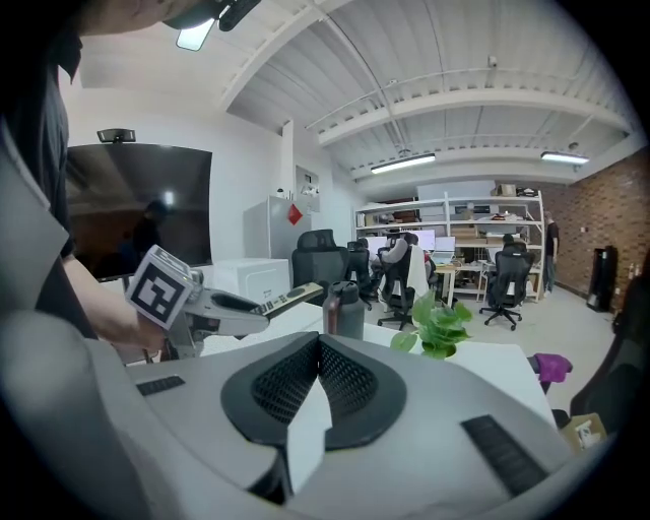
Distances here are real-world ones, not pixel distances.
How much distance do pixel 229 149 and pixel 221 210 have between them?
2.375 ft

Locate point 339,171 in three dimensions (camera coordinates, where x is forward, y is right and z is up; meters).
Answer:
(3.043, 0.412, 1.868)

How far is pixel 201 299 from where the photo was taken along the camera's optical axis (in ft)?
0.596

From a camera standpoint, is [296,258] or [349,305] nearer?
[349,305]

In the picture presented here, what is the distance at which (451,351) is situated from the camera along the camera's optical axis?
25.7 cm

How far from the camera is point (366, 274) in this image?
233.2cm

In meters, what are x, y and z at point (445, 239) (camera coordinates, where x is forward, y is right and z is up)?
(1.996, 1.945, 0.286)

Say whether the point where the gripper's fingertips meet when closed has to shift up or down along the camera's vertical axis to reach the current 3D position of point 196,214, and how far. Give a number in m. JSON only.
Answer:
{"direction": "up", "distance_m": 0.296}

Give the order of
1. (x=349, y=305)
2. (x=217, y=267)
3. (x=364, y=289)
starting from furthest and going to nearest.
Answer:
(x=364, y=289) > (x=217, y=267) > (x=349, y=305)

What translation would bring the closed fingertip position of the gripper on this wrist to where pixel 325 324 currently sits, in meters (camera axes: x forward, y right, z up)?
(0.367, 0.023, -0.165)

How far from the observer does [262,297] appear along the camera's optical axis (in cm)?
70.9

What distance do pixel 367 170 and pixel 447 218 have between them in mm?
2050

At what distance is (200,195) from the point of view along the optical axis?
72.1 cm

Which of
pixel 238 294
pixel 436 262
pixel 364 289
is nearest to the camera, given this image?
pixel 238 294

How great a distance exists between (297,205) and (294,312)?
3.351ft

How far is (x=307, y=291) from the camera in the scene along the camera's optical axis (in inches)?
10.27

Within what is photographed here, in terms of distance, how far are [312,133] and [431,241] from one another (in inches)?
101.77

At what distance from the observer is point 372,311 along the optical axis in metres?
2.296

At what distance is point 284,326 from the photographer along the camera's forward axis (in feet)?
1.987

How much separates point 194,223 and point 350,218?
310.8 centimetres

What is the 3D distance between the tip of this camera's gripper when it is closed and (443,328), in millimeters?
340

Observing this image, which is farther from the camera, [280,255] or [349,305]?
[280,255]

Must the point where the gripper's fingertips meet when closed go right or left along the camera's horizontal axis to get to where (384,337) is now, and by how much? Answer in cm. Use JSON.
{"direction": "right", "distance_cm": 24.1}

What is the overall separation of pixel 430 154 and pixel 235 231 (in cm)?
302.6

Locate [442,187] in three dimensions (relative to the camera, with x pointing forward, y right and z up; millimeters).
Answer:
(3361, 3364, 1941)

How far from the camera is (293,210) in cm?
137.7

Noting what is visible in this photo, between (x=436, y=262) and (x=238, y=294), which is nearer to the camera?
(x=238, y=294)
